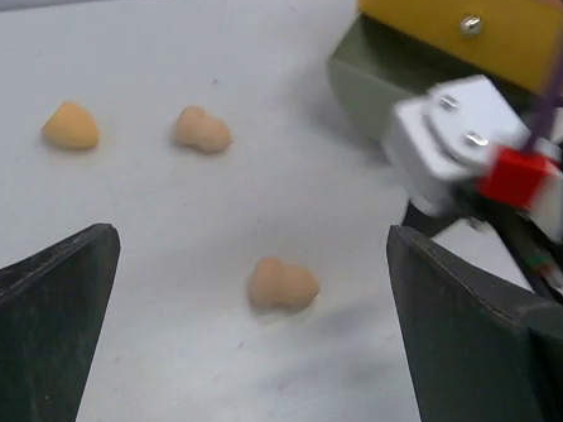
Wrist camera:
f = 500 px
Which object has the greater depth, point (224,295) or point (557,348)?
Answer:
point (224,295)
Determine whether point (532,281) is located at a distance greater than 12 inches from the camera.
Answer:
no
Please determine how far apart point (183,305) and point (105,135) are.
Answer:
7.6 inches
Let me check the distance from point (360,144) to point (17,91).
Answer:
14.3 inches
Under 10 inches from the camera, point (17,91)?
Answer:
no
